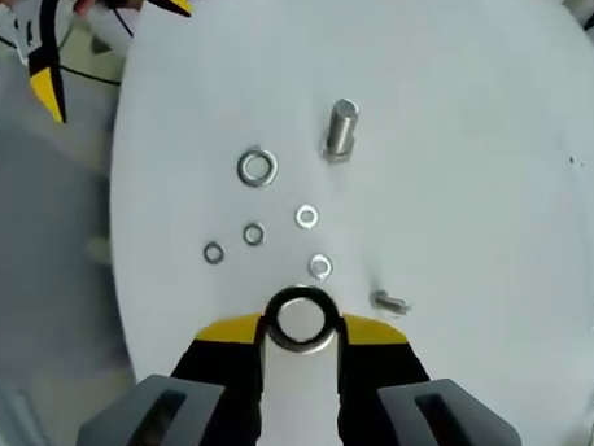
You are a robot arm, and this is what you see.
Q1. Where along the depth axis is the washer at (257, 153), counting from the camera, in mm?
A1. 247

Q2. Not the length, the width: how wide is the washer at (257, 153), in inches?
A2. 1.4

